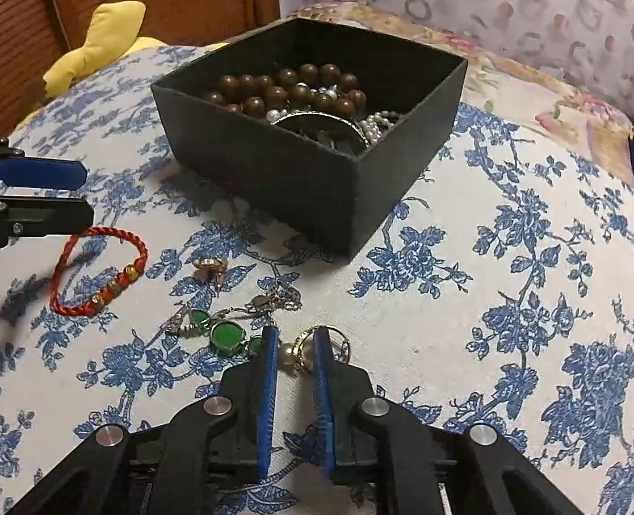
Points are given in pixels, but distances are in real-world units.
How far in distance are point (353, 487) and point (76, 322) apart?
0.140 metres

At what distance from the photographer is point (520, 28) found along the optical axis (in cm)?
130.8

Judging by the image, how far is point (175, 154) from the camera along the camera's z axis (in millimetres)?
191

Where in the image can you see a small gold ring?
[298,354]

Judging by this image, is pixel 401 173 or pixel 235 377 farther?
pixel 401 173

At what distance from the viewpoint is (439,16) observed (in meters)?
1.505

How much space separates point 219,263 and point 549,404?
15.6 cm

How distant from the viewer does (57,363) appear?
4.86 inches

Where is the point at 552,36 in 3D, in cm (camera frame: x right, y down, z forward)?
(125.1, -113.0, 122.9)

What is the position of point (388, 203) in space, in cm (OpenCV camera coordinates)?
(3.3, -2.5, 15.7)

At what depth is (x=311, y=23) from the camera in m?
0.203

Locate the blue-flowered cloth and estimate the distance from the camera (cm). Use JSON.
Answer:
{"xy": [551, 324], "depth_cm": 13.2}

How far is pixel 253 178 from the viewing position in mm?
153

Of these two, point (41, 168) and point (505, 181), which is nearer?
point (41, 168)

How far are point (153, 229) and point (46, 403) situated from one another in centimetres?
10.5

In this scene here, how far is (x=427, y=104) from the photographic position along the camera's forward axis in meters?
0.136

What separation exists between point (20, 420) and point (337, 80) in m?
0.261

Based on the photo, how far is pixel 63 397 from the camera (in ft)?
0.375

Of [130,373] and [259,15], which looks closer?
[130,373]
